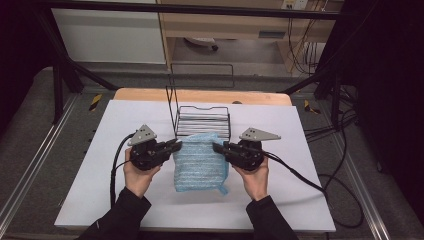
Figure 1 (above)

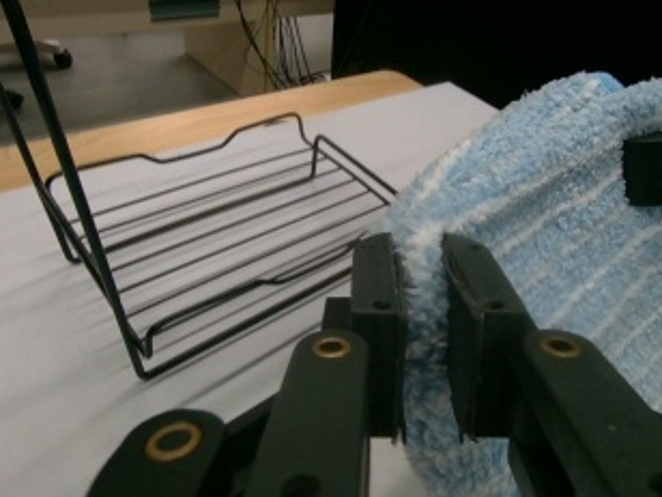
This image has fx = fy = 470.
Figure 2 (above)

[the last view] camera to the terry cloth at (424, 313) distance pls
0.092 meters

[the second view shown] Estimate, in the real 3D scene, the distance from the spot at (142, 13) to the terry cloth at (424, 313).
1.507 meters

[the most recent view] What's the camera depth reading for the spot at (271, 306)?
0.305 meters

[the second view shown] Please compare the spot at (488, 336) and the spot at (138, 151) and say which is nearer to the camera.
the spot at (488, 336)

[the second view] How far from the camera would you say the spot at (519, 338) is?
0.071 meters

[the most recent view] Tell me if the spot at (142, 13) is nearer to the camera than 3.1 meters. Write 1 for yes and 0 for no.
1

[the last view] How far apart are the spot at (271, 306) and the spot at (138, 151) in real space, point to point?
0.242 meters

